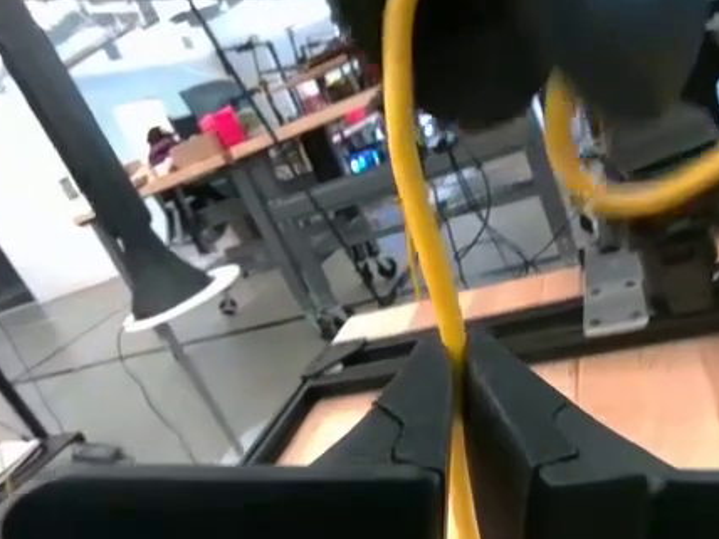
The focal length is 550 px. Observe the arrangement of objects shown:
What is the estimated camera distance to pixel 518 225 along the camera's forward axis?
7.899ft

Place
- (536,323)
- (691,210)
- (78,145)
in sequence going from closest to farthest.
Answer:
(691,210) → (536,323) → (78,145)

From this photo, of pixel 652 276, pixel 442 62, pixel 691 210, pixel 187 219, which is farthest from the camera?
pixel 187 219

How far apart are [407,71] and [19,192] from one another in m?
6.251

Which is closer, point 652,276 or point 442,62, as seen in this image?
point 442,62

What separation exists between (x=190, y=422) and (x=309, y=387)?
6.915ft

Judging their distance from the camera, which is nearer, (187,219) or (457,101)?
(457,101)

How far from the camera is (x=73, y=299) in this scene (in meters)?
5.401

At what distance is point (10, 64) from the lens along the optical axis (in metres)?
1.574

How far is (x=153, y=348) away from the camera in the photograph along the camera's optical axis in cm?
372.5

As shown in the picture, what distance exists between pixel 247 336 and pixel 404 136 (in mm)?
3223

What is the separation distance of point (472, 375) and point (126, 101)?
5477mm

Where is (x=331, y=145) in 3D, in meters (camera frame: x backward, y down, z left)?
(-2.811, -0.637, 0.135)

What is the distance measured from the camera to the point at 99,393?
336.1 cm

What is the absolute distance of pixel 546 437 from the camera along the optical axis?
0.062 m

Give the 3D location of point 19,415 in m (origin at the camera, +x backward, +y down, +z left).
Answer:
(-2.639, 0.671, 1.554)

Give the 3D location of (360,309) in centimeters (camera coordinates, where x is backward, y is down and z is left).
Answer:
(-277.8, 20.4, -1.1)

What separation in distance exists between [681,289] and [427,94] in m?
0.380

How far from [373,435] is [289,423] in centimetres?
49.1

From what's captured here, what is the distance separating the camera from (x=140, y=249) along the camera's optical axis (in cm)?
171.7

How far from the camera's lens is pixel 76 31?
4.946 m

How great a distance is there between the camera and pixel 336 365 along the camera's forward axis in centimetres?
58.2
